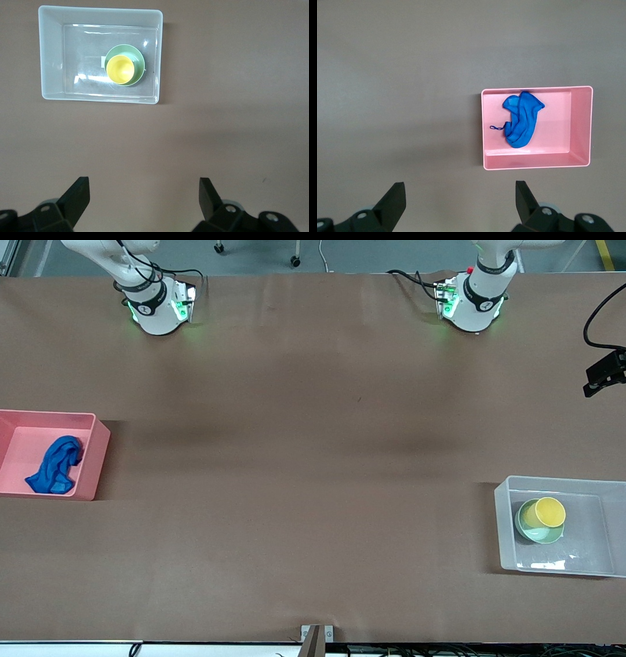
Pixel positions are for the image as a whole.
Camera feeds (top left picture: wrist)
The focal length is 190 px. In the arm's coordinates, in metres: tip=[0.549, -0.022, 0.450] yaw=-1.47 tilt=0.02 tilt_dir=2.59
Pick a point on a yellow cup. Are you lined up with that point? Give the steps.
Yellow cup: at (120, 68)
Spot straight below the gripper: (154, 122)
Offset right in the picture ≈ -0.093 m
Offset up in the picture ≈ 0.164 m
Picture right, in the arm's axes = (cos(yaw), sin(yaw)) = (cos(-1.47), sin(-1.47)) = (0.101, -0.995)
Picture up, in the arm's axes = (-sin(yaw), cos(yaw)) = (0.995, 0.101)
Move = offset right × picture right + offset up × picture up = -0.093 × (0.101, -0.995) + 0.164 × (0.995, 0.101) = (0.154, 0.109) m
Target = tip + move = (0.549, -0.022) + (0.154, 0.109) = (0.703, 0.087) m
Distance to move = √(0.154² + 0.109²) = 0.189 m
Lined up (within 0.02 m)? 0.189 ≥ 0.02, so no
